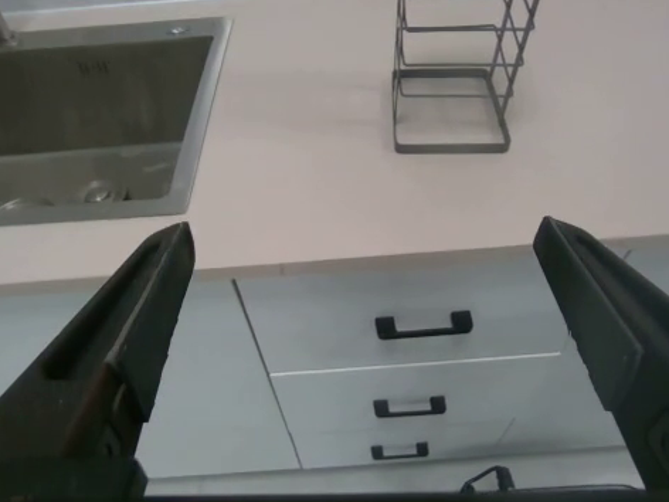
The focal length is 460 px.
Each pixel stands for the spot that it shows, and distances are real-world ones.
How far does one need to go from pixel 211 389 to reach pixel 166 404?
0.083m

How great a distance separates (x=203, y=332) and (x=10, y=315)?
0.547 ft

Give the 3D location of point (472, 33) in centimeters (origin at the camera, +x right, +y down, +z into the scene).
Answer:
(18.7, -29.5, 62.7)

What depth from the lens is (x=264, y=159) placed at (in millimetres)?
445

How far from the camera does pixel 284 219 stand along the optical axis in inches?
15.39

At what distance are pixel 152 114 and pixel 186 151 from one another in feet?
1.011

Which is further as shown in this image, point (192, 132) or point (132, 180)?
point (132, 180)

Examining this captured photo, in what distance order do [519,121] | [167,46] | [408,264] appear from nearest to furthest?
[408,264] → [519,121] → [167,46]

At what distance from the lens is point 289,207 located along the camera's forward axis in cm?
40.0

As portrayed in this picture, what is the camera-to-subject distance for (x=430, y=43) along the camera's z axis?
0.607 m

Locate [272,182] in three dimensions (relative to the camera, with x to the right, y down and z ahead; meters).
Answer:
(-0.057, -0.063, 0.422)

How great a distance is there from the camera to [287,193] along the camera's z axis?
411mm

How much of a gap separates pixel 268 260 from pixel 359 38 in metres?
0.388

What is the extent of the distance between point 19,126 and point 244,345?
548mm

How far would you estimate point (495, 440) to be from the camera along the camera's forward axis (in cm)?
81.1

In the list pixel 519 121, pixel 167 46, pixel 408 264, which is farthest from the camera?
pixel 167 46

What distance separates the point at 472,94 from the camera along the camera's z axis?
1.682 ft

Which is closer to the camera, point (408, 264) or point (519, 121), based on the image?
point (408, 264)

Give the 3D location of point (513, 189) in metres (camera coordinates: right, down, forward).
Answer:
(0.158, -0.055, 0.409)

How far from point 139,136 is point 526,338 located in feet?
2.080

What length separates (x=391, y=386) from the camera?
0.594 meters

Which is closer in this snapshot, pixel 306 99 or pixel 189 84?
pixel 306 99

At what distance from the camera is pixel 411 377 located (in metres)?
0.576
